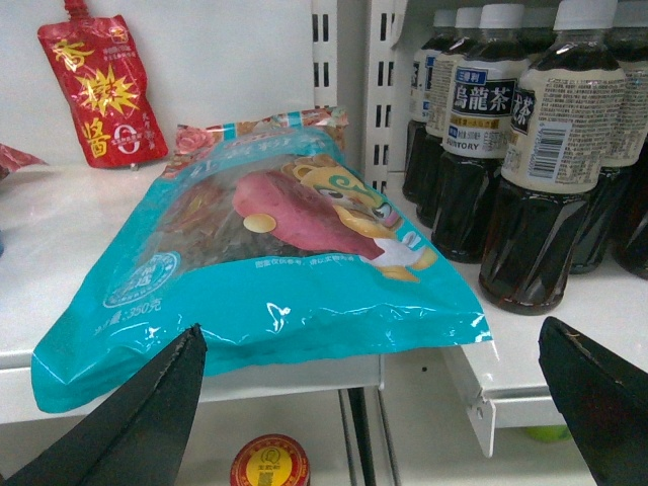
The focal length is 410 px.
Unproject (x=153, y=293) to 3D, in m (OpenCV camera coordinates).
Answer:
(-0.093, 0.021, 0.209)

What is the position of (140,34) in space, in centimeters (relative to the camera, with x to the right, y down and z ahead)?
(-20.6, -23.3, 42.9)

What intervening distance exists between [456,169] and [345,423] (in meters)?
0.38

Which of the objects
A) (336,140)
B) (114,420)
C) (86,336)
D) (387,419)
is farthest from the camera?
(387,419)

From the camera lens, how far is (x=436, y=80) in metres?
0.39

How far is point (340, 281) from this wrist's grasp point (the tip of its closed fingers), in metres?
0.10

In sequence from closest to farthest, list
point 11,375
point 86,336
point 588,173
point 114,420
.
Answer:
point 114,420, point 86,336, point 11,375, point 588,173

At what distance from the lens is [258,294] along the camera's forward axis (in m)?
0.20

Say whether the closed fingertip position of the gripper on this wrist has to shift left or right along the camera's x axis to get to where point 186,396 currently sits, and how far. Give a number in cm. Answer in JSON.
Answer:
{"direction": "left", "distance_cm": 4.1}

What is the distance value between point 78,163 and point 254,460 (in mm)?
396

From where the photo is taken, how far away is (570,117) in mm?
244

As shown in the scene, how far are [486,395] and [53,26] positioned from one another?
52.1 centimetres

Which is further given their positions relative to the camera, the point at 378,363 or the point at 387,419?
the point at 387,419

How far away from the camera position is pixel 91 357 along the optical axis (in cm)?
18.5

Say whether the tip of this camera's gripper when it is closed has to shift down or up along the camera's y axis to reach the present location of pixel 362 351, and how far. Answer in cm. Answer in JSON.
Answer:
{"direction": "down", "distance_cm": 2.6}

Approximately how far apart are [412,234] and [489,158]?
0.13 m

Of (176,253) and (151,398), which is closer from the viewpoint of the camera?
(151,398)

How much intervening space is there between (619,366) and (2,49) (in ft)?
1.89

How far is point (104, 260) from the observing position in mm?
261

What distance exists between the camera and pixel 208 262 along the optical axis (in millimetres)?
219

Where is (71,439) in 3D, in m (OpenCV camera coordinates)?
(-0.042, 0.030, 0.065)

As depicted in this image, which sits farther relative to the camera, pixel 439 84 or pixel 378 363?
pixel 439 84

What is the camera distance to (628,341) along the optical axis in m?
0.29

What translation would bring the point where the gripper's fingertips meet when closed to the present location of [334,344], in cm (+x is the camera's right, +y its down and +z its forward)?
(-0.8, 2.2, 9.7)

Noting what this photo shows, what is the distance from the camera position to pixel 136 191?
40.9cm

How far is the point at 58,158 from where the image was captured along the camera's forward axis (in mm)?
477

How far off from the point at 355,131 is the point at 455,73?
21.5 cm
